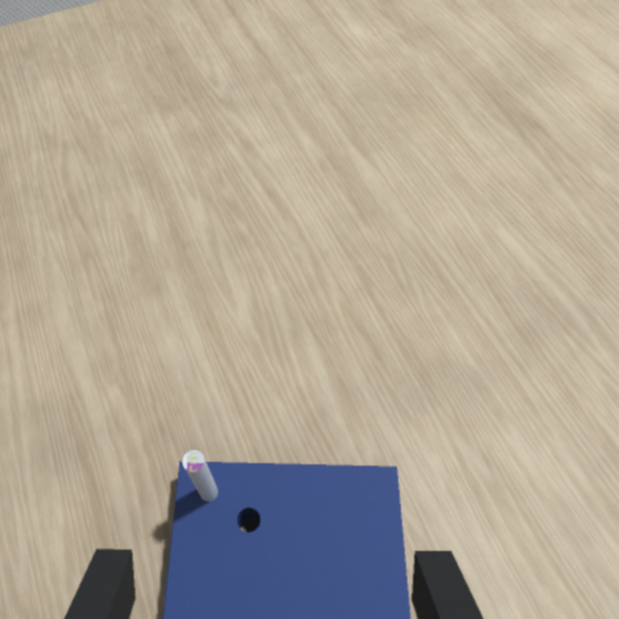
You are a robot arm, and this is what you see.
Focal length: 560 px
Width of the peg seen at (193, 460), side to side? About 1 cm
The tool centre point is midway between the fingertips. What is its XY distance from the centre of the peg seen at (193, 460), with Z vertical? About 6 cm
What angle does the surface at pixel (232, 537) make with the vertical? About 90 deg
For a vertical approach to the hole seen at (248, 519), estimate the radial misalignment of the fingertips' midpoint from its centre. About 4 cm
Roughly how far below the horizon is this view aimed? About 60 deg
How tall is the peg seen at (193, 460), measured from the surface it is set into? About 6 cm
